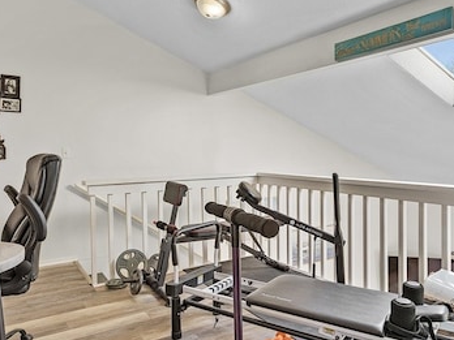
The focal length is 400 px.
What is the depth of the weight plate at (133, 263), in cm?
326.6
